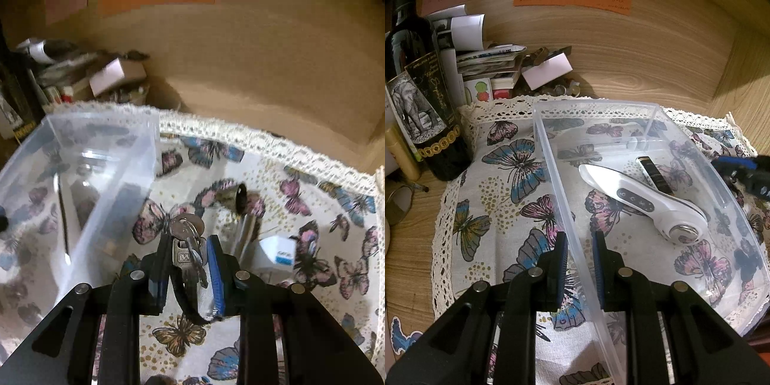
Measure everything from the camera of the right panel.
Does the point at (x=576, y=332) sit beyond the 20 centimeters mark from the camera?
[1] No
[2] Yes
1

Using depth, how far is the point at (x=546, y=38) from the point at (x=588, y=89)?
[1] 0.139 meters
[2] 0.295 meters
1

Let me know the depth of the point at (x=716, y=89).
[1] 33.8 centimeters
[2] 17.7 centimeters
1

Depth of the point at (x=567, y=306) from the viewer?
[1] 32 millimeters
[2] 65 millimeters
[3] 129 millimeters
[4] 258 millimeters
3

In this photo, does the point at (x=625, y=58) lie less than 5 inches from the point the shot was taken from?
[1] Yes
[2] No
2

